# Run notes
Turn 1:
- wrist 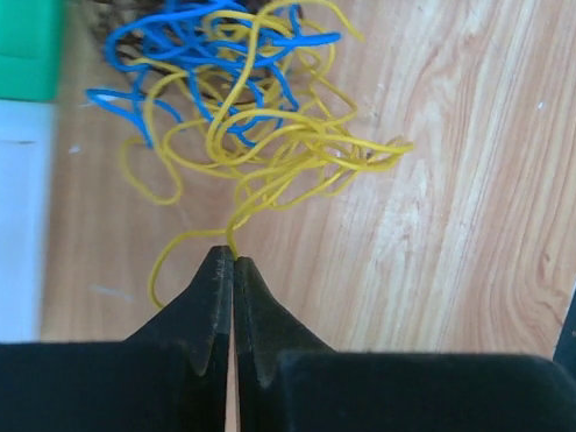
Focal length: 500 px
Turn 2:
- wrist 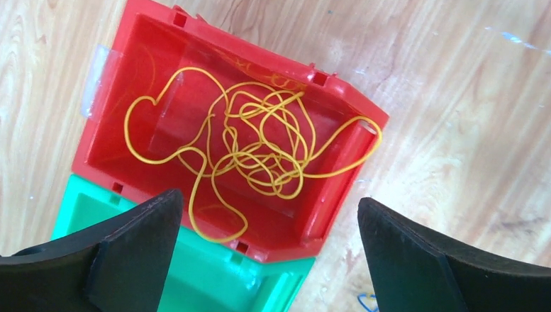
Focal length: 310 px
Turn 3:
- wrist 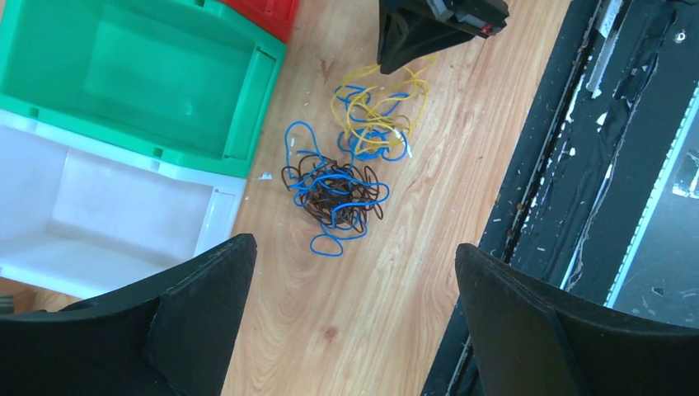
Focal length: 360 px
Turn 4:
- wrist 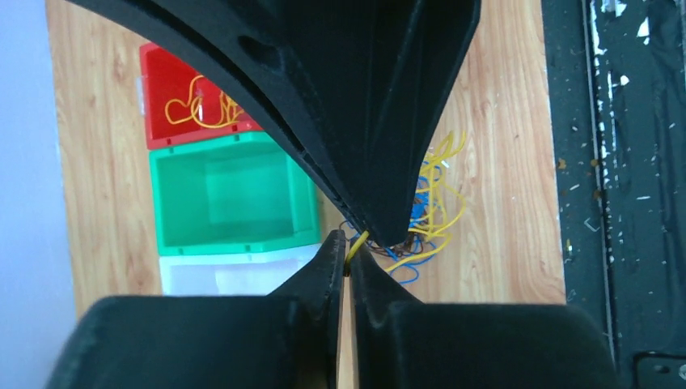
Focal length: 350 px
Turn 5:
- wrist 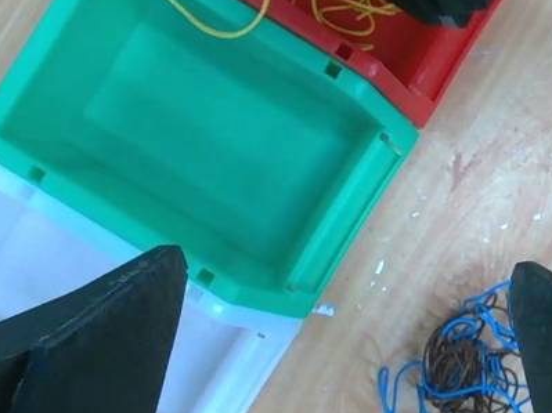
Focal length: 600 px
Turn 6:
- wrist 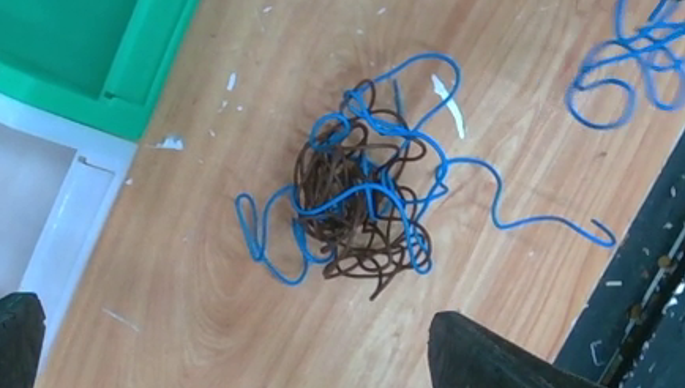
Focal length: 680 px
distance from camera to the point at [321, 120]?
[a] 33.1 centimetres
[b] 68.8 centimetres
a
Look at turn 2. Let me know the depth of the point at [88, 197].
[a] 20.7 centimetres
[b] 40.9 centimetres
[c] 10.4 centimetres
a
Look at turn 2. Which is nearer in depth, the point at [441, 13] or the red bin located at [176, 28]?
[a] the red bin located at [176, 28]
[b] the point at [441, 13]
a
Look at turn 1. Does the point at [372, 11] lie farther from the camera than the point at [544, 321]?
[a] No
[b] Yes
a
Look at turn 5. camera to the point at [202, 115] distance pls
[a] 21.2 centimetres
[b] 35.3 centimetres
b
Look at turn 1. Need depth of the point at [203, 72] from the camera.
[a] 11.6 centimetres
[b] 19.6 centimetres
b
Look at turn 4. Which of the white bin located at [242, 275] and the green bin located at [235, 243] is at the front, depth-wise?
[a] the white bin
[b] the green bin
b
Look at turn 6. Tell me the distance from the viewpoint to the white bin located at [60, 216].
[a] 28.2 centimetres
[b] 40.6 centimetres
a
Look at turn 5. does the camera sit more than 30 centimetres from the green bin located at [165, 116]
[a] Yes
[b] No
a
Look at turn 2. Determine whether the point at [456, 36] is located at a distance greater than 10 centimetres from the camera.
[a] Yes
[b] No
a
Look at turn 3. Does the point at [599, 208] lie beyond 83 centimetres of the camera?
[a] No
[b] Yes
a
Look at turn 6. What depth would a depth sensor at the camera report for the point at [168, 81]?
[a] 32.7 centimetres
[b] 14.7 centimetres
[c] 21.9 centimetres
a
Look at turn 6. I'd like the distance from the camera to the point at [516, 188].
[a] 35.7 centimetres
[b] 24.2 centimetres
a
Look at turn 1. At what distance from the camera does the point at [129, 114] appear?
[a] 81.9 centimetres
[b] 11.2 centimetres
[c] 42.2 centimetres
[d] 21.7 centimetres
d
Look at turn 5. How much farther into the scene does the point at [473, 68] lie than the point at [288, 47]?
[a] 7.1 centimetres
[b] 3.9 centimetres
a
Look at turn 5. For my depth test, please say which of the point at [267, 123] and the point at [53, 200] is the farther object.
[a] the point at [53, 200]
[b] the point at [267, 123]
b
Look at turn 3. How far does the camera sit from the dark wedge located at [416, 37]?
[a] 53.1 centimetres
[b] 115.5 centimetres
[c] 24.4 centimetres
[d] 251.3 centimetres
c
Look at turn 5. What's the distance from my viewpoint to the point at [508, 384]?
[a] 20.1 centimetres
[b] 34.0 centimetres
b
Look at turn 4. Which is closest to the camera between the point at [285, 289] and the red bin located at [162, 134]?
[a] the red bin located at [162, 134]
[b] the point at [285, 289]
b
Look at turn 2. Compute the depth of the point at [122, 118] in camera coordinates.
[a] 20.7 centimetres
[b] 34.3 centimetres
a
